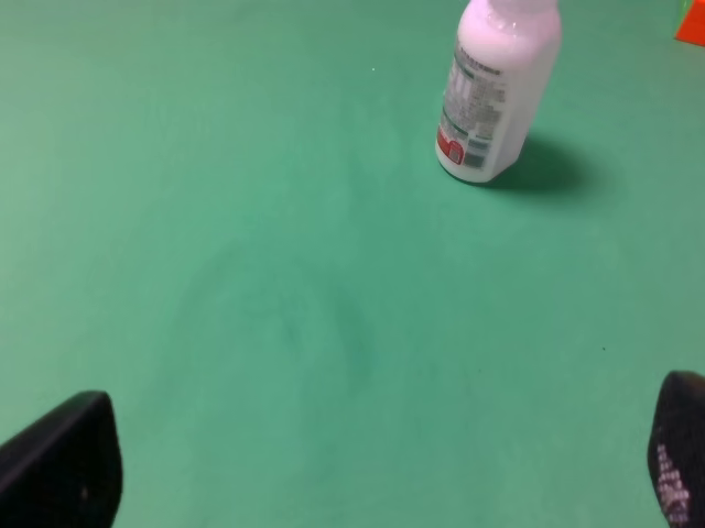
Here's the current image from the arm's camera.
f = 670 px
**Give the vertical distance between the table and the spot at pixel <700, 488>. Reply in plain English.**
It's 254 mm up.

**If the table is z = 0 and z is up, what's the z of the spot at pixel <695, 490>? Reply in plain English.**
Its height is 252 mm.

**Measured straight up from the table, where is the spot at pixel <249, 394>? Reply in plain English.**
It's 0 mm up.

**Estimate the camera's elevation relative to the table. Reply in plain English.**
The camera is at 351 mm.

